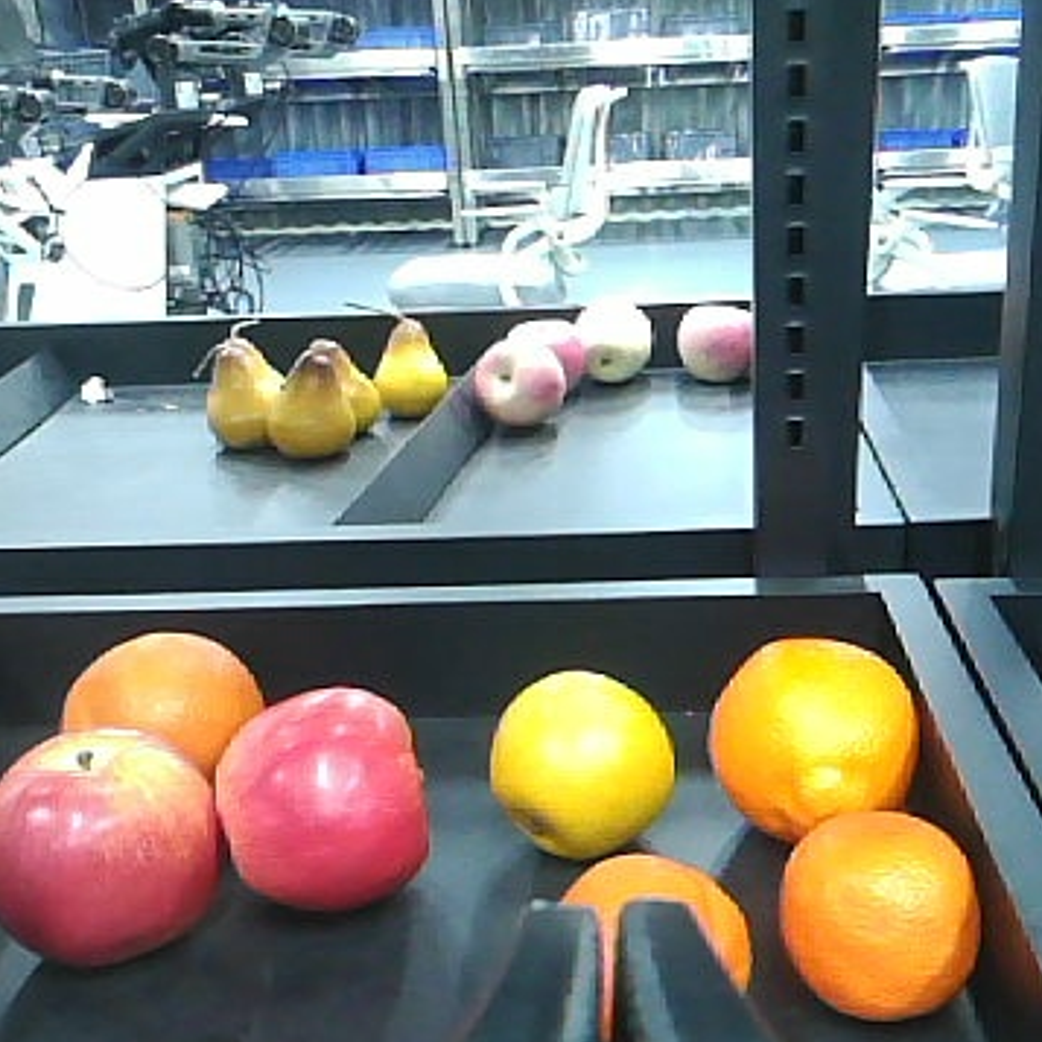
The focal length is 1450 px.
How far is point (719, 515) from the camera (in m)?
1.075
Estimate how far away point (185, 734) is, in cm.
65.9
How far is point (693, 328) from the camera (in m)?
1.404
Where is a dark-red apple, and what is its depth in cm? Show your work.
Pixel: (94, 833)
Edges: (96, 731), (96, 964)
Apparent size = 964 − 731 = 233 px
Real size ≈ 9.4 cm
Depth = focal length × real size / apparent size = 1450 × 9.4 / 233 = 58.5 cm
